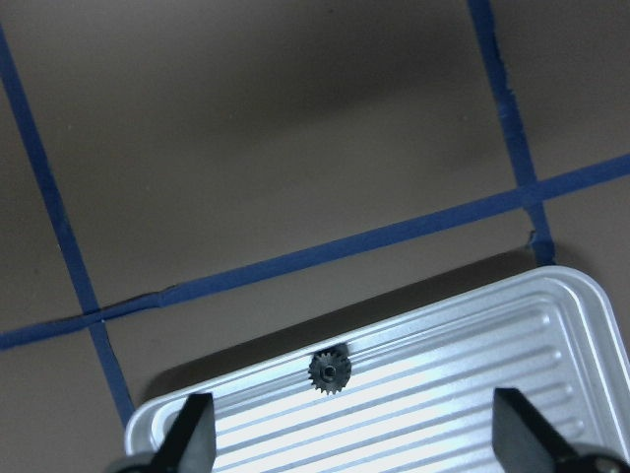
Prompt: How far must I push the gripper forward so the fingertips line up with the small black toothed bearing gear?
[A] 0.036 m [B] 0.018 m [C] 0.071 m
Response: [C] 0.071 m

Prompt: how much left or right till im lined up with the small black toothed bearing gear
Response: 0.006 m to the left

